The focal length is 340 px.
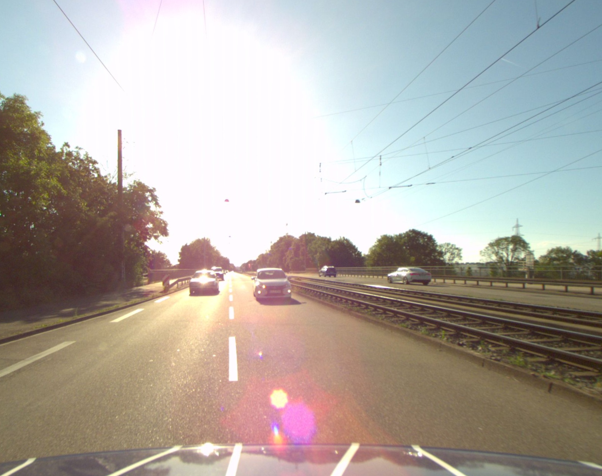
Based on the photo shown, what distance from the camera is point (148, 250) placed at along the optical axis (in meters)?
32.3

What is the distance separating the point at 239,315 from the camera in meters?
11.7

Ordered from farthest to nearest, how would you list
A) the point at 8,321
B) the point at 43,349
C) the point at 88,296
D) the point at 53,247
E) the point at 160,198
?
the point at 160,198 > the point at 88,296 > the point at 53,247 > the point at 8,321 > the point at 43,349

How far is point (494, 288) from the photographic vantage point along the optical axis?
25.7 meters

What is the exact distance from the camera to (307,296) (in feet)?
56.9

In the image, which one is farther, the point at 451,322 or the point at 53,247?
the point at 53,247

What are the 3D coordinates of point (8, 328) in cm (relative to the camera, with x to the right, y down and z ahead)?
(-822, 249, 815)

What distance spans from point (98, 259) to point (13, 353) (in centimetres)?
1420

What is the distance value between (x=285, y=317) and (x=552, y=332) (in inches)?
257

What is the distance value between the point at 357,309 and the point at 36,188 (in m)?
13.6

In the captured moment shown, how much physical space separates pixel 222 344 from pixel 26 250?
41.1 ft

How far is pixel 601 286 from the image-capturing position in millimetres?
19688

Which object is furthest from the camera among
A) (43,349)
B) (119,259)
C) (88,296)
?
(119,259)

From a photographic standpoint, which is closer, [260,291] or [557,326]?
[557,326]

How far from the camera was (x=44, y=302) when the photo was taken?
13.2 m

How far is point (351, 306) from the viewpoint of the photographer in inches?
523

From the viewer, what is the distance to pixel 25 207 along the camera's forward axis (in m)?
14.0

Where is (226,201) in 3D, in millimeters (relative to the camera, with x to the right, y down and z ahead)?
(-8294, -3907, 36613)

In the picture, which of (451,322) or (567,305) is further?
(567,305)

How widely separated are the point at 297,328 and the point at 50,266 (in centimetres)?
1260

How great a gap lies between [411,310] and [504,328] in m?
3.92

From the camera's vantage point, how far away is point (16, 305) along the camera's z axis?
1167 centimetres

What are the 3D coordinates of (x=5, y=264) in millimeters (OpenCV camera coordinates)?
(-12656, 1045, 12646)
